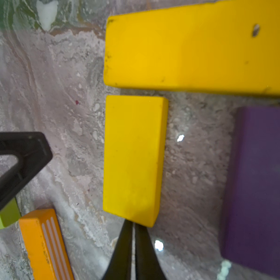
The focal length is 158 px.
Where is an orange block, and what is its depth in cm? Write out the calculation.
Position in the image: (43, 242)
Endpoints: (27, 252), (63, 242)
Size in pixels = √((63 - 27)² + (252 - 242)²) = 37 px
Physical size ≈ 3.0 cm
Distance from the camera = focal length × physical size / size in pixels = 158 × 3.0 / 37 = 12.8 cm
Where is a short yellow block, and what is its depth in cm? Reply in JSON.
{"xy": [133, 157], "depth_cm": 7.8}
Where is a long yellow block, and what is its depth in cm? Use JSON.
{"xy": [222, 48], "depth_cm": 5.7}
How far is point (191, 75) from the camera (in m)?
0.063
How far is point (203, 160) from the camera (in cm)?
7.9
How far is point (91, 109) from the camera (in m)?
0.103
